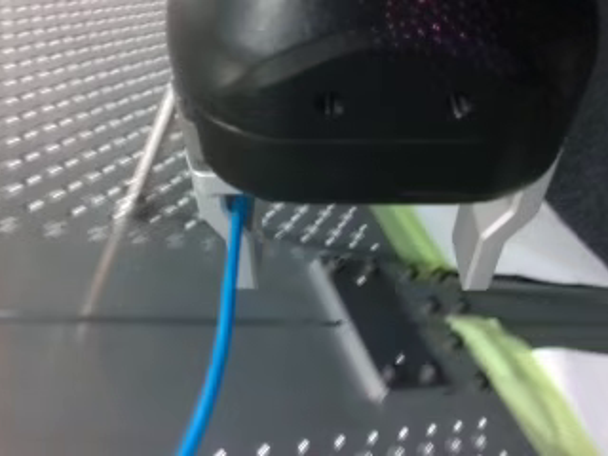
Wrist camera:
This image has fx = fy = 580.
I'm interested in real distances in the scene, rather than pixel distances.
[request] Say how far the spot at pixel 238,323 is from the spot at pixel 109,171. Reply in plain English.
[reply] Straight line: 12 cm.
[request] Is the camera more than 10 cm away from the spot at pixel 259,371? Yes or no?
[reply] yes
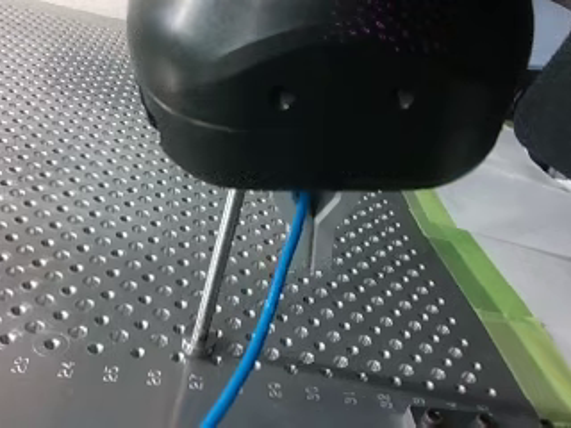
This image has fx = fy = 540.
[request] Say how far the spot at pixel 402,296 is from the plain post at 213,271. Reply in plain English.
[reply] Straight line: 17 cm.
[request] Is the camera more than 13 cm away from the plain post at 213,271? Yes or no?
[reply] yes
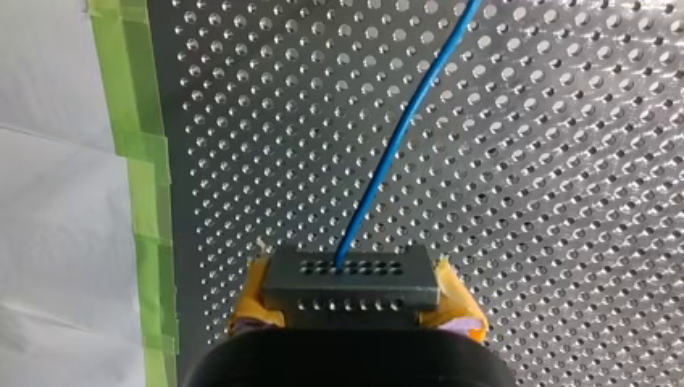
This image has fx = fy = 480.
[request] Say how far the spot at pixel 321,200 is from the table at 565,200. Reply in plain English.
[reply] Straight line: 20 cm.
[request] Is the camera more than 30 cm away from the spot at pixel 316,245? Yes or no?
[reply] yes
